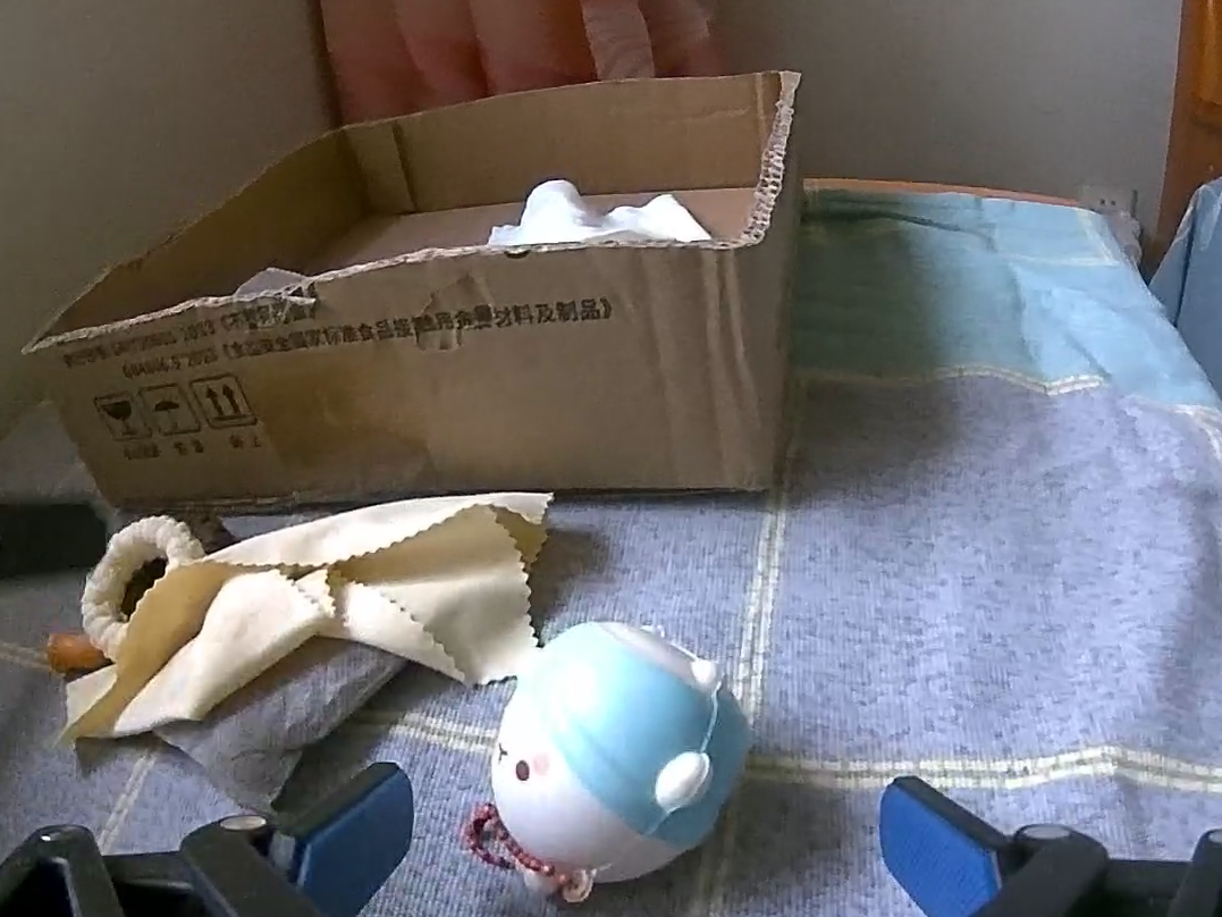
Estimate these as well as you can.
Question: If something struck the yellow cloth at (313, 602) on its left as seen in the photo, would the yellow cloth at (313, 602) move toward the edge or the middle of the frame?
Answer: the middle

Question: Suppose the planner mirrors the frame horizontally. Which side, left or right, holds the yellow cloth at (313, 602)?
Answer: right

